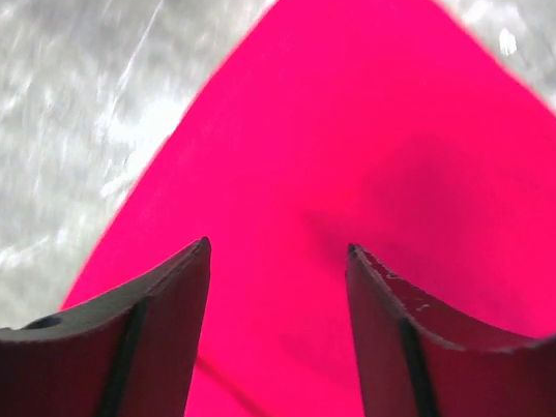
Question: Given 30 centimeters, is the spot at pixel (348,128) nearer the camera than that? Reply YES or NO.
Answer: YES.

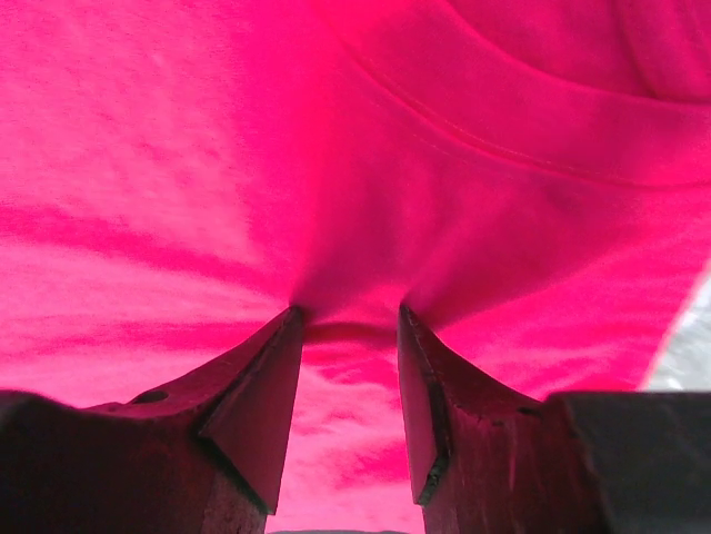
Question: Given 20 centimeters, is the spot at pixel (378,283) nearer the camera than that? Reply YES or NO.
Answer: YES.

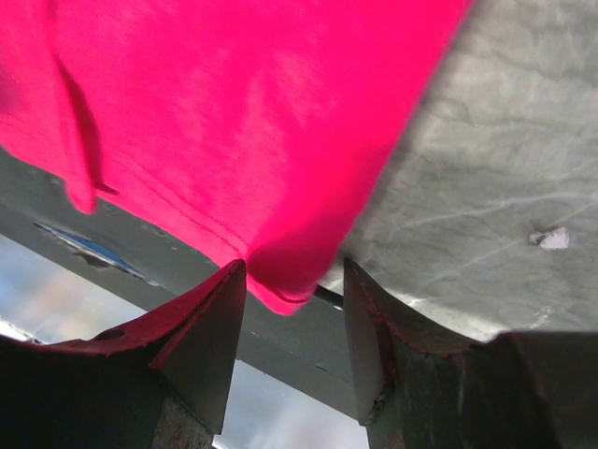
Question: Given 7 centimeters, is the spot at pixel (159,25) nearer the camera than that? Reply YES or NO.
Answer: NO.

